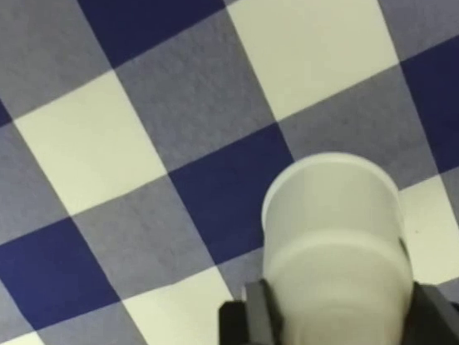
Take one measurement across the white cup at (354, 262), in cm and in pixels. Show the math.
Physical size ~ 3.7 cm
Opposite edges: (265, 278), (406, 254)
Size in the image = sqrt((406 - 265)**2 + (278 - 254)**2) = 143 px
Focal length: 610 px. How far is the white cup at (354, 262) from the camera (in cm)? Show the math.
Distance from the camera = focal length * physical size / size in the image = 610 * 3.7 / 143 = 15.8 cm
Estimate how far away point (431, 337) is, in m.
0.151
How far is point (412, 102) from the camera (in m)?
0.204
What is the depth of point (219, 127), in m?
0.217
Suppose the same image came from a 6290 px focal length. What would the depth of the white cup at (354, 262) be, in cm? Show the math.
Distance from the camera = focal length * physical size / size in the image = 6290 * 3.7 / 143 = 162.7 cm
